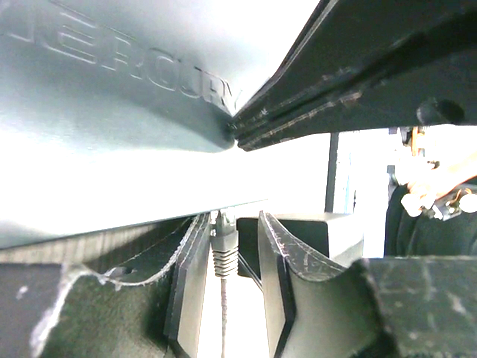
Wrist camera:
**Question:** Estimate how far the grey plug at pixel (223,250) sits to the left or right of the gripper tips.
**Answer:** left: 0.004 m

